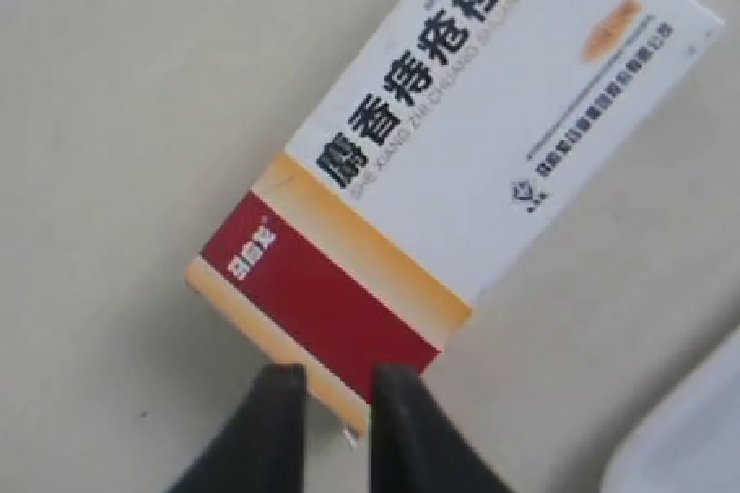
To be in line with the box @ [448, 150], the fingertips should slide 0.024 m to the right.
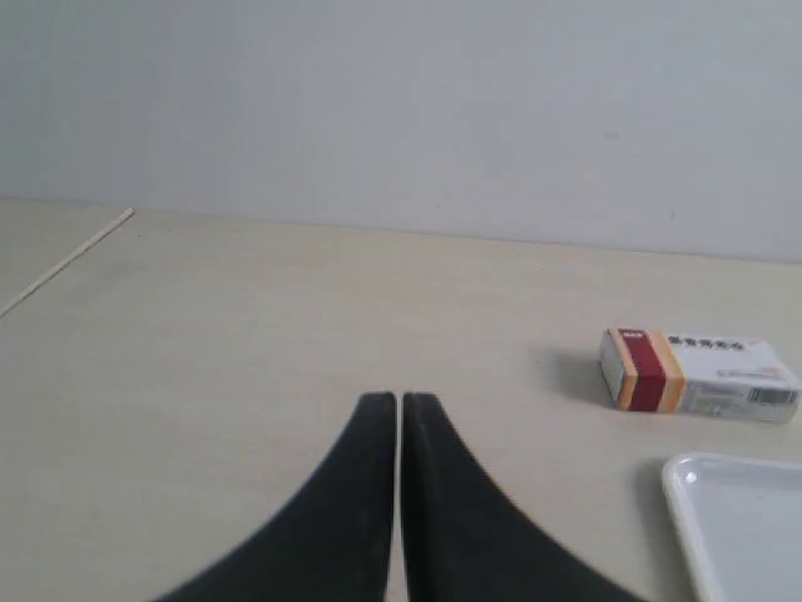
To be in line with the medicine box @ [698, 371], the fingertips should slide 0.209 m to the right.
